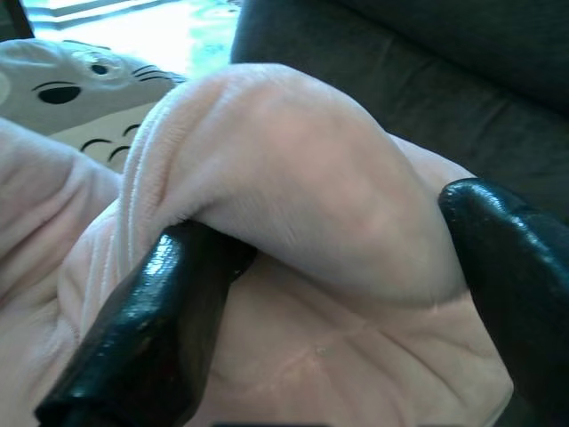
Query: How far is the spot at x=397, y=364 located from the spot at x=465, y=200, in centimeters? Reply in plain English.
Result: The distance separating the spot at x=397, y=364 and the spot at x=465, y=200 is roughly 5.2 centimeters.
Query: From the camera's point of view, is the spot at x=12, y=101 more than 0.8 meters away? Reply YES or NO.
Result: NO
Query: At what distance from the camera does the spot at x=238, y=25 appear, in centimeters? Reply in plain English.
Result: Measured from the camera, the spot at x=238, y=25 is 56.9 centimeters away.
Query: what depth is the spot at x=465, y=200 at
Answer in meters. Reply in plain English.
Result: Seen from the camera, the spot at x=465, y=200 lies at a depth of 0.082 meters.
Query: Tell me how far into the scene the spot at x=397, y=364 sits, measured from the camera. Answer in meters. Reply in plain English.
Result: In this image, the depth of the spot at x=397, y=364 is roughly 0.102 meters.
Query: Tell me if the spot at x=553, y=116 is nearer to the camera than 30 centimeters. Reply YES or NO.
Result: NO
